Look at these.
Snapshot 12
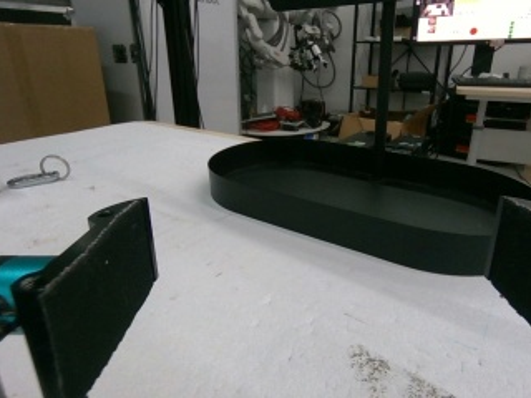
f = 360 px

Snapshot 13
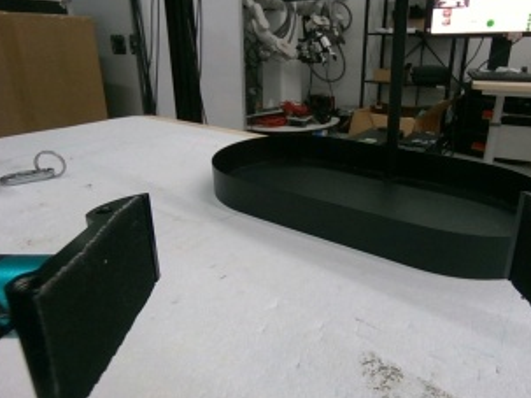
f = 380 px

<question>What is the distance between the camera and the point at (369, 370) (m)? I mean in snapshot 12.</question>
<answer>The depth is 0.16 meters.</answer>
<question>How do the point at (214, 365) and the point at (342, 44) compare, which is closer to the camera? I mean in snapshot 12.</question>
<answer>It looks like the point at (214, 365) is nearer.</answer>
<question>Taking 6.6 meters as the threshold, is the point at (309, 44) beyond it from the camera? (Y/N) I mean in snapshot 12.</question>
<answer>N</answer>
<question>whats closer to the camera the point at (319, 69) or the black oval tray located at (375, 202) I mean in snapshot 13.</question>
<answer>Closer: the black oval tray located at (375, 202)</answer>
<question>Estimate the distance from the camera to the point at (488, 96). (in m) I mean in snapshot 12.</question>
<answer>It's roughly 1.20 meters from the lens.</answer>
